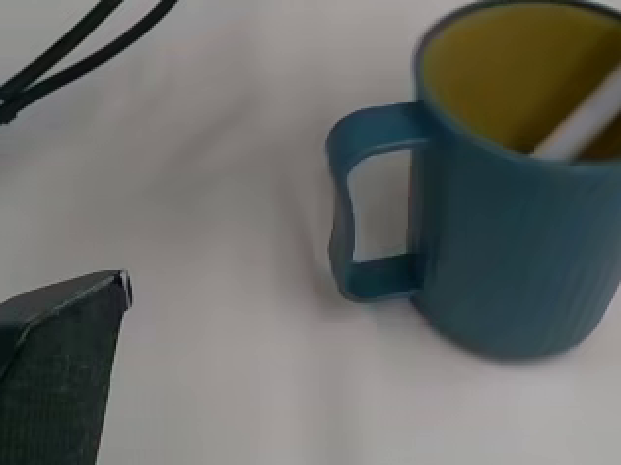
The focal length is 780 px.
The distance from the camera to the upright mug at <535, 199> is 0.20 meters.
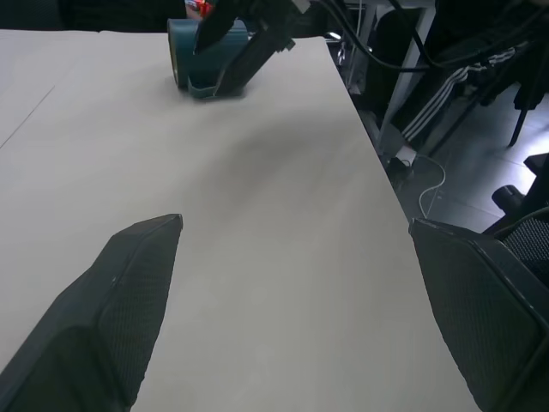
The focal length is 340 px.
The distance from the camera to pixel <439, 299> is 0.09 meters.
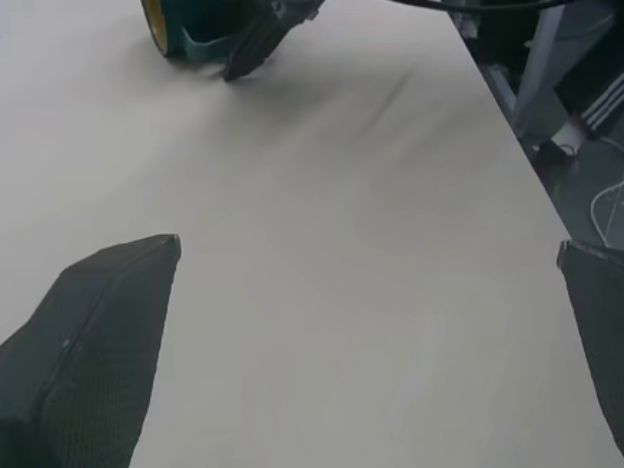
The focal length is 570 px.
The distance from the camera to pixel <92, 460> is 0.07 meters.
